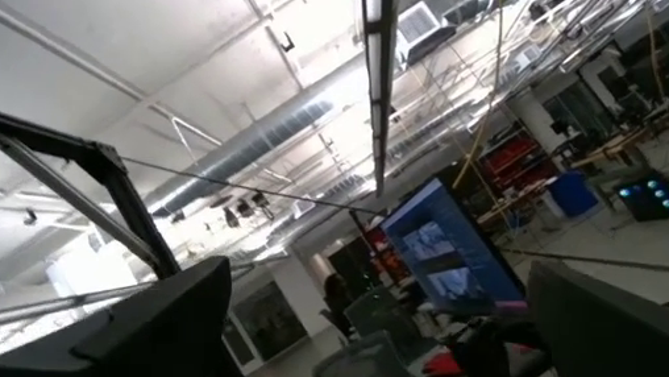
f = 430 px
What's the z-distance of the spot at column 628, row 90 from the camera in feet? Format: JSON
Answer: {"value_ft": 15.9}
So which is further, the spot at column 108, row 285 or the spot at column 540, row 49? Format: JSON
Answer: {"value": "spot at column 540, row 49"}
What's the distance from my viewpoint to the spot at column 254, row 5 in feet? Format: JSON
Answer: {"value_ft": 9.8}
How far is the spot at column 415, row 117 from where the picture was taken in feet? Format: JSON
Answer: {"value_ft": 17.3}
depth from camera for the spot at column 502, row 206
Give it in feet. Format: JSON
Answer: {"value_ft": 17.2}
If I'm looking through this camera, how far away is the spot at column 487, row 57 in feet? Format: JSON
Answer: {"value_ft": 17.0}
